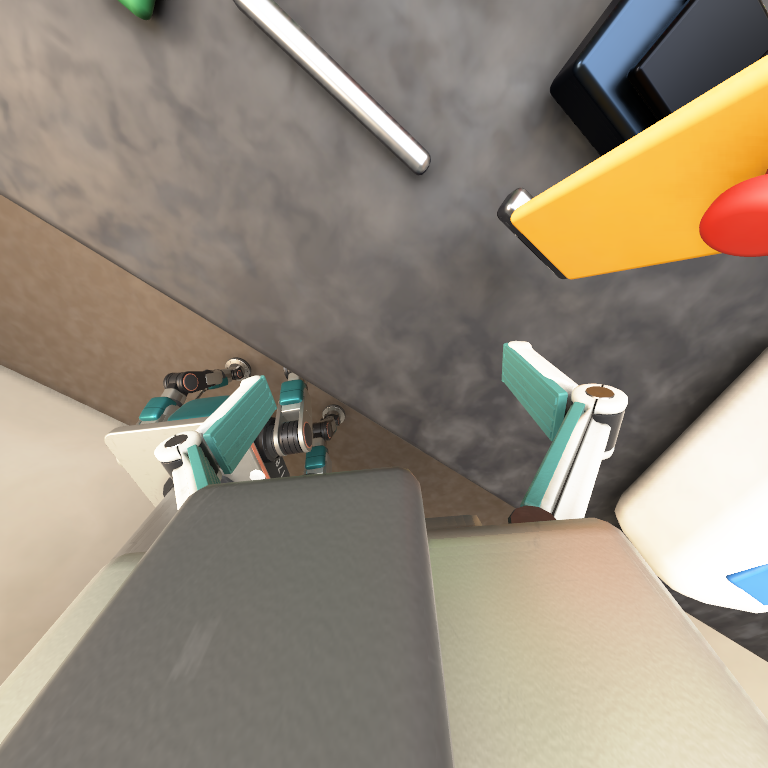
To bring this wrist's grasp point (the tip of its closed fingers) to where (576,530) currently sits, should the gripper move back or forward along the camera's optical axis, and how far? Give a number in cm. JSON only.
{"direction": "back", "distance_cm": 12.6}

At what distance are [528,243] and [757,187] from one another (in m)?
0.120

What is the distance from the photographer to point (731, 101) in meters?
0.077

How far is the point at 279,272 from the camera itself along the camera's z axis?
0.251 m

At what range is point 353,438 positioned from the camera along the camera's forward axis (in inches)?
50.50

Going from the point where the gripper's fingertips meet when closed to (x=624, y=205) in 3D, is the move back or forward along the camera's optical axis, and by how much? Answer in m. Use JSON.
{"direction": "back", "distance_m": 0.053}

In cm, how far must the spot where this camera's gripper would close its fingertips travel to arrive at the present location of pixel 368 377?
12.7

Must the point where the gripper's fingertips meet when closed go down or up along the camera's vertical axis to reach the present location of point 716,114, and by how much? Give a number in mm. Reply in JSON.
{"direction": "up", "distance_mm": 72}

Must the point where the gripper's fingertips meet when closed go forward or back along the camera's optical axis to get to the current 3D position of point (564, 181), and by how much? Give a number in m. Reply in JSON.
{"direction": "back", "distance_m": 0.041}

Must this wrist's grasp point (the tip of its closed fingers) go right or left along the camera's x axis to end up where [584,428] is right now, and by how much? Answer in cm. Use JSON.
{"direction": "right", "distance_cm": 6.6}

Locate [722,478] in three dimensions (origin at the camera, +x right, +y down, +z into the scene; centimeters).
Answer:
(31.1, 8.7, 26.2)

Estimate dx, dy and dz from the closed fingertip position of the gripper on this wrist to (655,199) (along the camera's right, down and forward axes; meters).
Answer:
(0.106, -0.067, -0.063)

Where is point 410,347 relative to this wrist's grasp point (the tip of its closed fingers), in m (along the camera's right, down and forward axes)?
(0.027, -0.032, 0.109)

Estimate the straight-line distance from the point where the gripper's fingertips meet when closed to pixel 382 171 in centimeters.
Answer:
16.2

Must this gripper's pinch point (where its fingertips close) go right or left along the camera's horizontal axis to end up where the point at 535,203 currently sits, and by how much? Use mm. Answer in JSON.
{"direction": "right", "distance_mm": 80}

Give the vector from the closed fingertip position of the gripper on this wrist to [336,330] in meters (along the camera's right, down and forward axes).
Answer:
(-0.045, -0.048, 0.103)

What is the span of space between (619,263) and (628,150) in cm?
6.1

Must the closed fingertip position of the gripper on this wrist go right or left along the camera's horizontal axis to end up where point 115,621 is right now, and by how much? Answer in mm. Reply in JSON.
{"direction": "left", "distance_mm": 23}

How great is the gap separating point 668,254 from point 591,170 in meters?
0.052

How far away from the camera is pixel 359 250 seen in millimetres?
241
